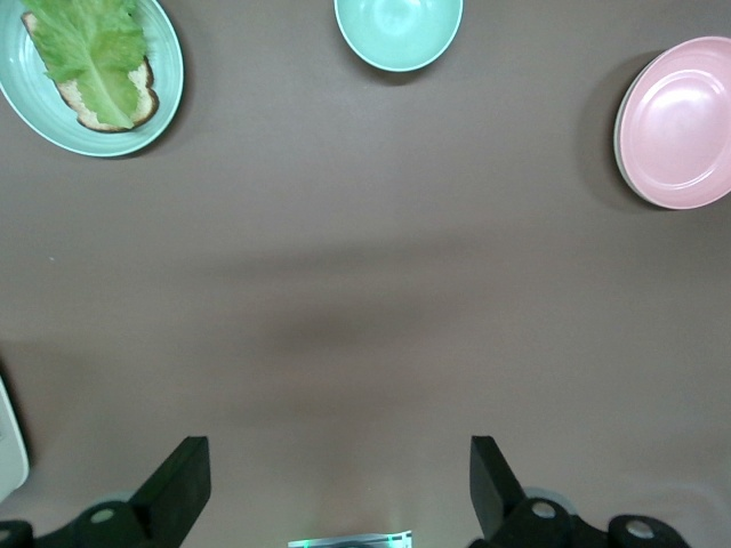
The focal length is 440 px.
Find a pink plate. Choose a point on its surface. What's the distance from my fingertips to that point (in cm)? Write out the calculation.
Where the fingertips would meet: at (341, 446), depth: about 16.4 cm
Pink plate: at (676, 125), depth: about 55.2 cm
Forward = object depth - fingertip depth = 55.2 - 16.4 = 38.8 cm
Right of the fingertips: about 39.8 cm
Down from the fingertips: about -25.7 cm
Distance = sqrt(forward^2 + right^2 + down^2) = sqrt(38.8^2 + 39.8^2 + (-25.7)^2) = 61.2 cm
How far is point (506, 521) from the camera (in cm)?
10.4
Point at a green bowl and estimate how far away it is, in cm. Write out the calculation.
Location: (399, 30)
Edge pixels: (343, 36), (454, 36)
Apparent size = 454 - 343 = 111 px
Real size: about 11.9 cm
Distance = focal length * real size / apparent size = 440 * 11.9 / 111 = 47.2 cm
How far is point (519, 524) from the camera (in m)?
0.099
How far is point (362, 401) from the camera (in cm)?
63.1
